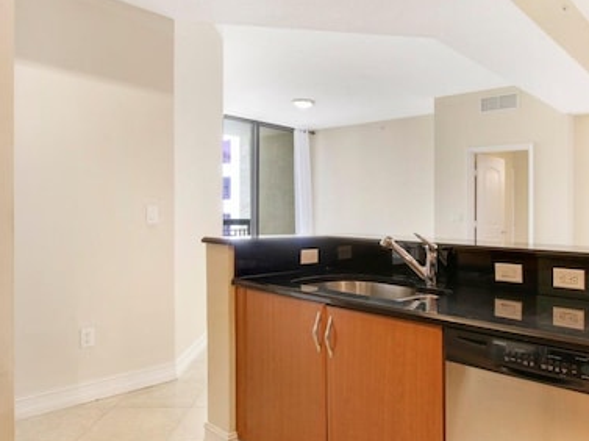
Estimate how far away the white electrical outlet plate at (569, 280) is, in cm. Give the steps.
Edges: (552, 277), (585, 280)
Physical span ≈ 12.2 cm
Span in the image = √((585 - 552)² + (280 - 277)²) = 33 px
Focal length ≈ 470 px
Depth = focal length × physical span / span in the image = 470 × 12.2 / 33 = 173.8 cm
